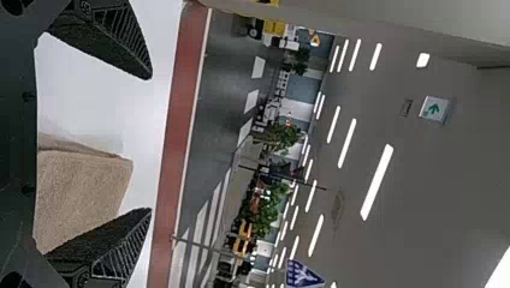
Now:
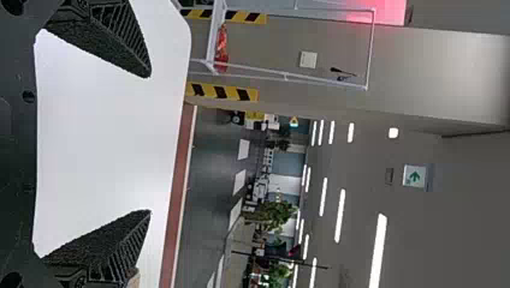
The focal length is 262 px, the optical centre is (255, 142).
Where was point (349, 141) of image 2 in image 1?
[371, 68]
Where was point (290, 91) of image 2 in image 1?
out of view
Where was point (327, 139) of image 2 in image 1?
[348, 65]
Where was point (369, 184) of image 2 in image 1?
[383, 115]
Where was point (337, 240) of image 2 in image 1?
[340, 166]
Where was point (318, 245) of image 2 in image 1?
[320, 169]
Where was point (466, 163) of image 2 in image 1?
[496, 99]
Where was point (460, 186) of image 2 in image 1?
[480, 122]
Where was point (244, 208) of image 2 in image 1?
[254, 127]
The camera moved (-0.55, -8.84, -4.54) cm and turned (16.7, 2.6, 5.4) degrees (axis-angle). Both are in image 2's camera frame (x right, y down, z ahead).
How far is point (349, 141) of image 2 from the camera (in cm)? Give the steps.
Match in image 1: (371, 68)
Lens distortion: small
Corrected for the turn = (371, 68) rotated by (-16.7, -2.6, -5.4) degrees = (349, 137)
Disparity in y = 137 − 141 = -4 px, too small to triangulate
Depth by eye ≈ 644.9 cm
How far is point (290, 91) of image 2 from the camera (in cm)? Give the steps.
Match in image 1: out of view, so can't triangulate
Depth by eye ≈ 205.1 cm
